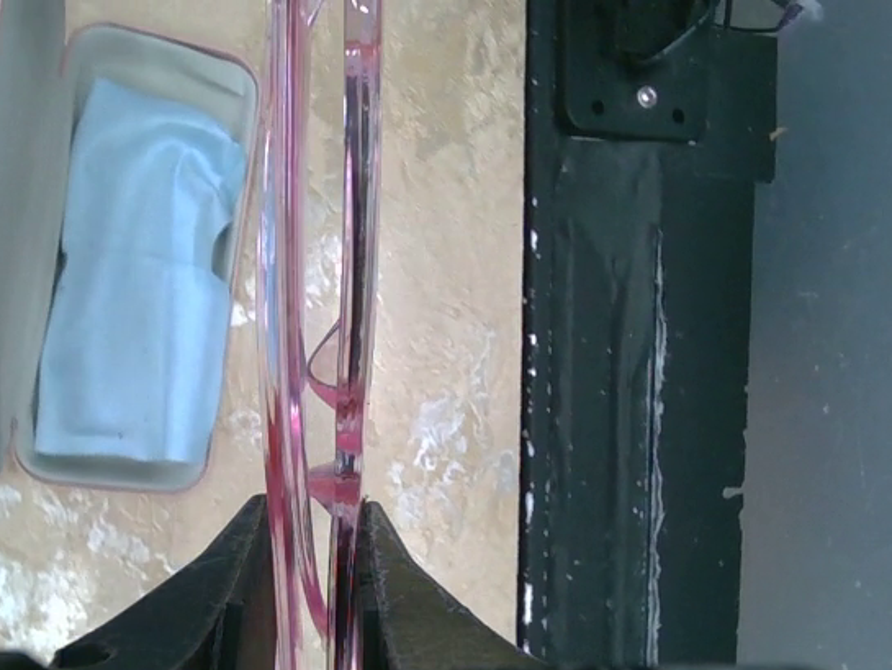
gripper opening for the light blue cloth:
0.057 metres
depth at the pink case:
0.191 metres
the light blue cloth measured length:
0.132 metres
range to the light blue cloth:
0.261 metres
